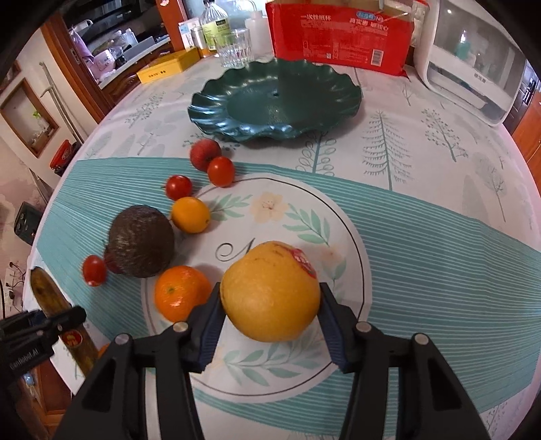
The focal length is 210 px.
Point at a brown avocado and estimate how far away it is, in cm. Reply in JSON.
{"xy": [141, 242], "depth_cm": 13.0}
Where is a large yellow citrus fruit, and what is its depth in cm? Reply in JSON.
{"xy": [270, 290], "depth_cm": 8.5}
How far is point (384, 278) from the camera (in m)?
0.147
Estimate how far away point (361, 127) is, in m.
0.218
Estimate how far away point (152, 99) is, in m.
0.336
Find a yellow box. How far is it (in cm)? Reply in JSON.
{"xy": [167, 69], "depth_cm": 37.7}
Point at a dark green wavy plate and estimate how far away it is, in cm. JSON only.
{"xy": [276, 101], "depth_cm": 24.3}
